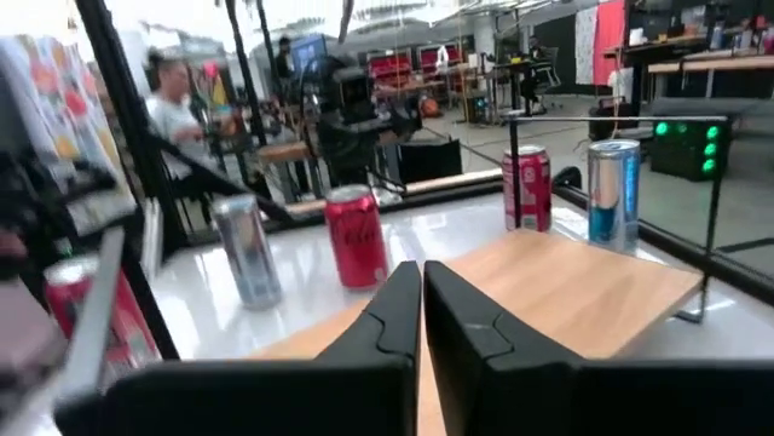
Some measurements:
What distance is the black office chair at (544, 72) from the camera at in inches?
174.2

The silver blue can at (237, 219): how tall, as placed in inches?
5.5

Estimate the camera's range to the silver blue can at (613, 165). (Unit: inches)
17.4

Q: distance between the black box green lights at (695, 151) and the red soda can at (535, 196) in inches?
149.4

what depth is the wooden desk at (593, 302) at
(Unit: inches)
12.9

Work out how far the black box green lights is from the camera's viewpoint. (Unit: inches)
131.8

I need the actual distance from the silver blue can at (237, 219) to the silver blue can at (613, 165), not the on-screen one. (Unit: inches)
17.5

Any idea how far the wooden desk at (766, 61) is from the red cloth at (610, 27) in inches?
62.2

